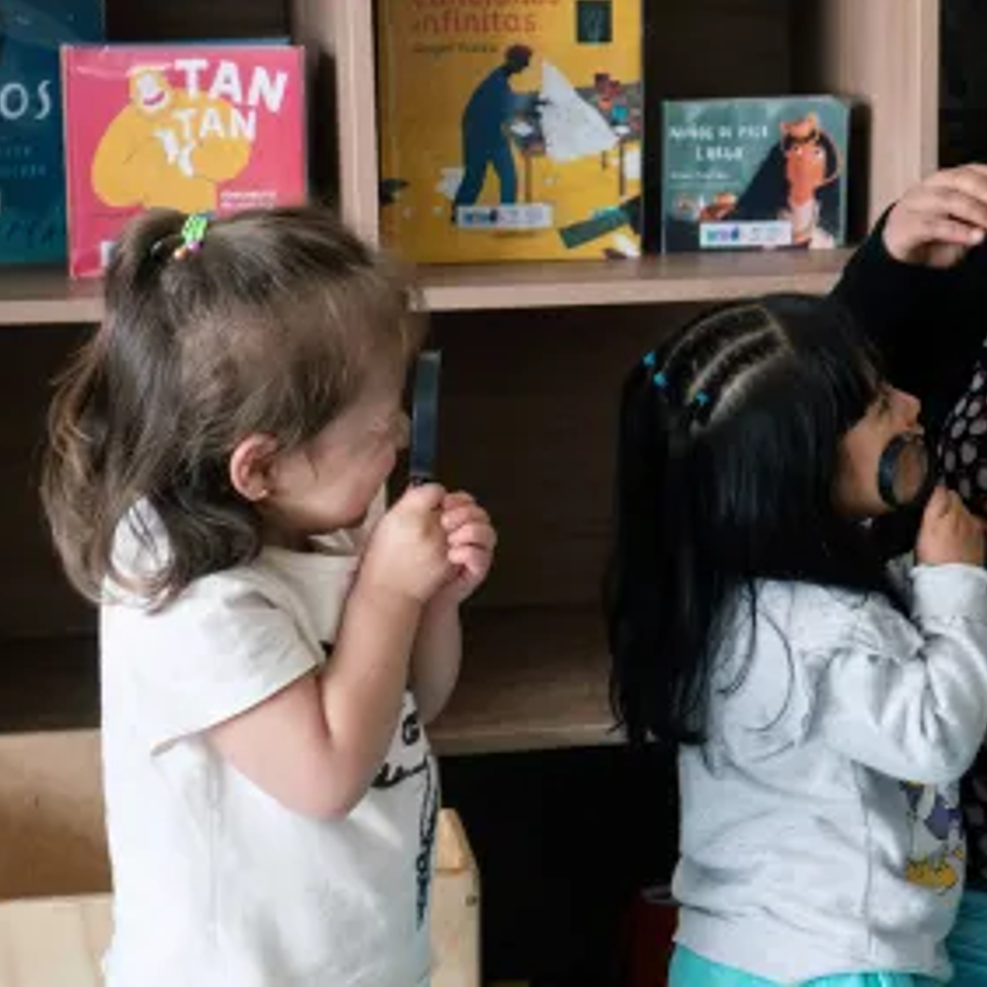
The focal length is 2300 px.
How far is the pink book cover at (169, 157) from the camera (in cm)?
190.6
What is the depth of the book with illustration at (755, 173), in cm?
208.8
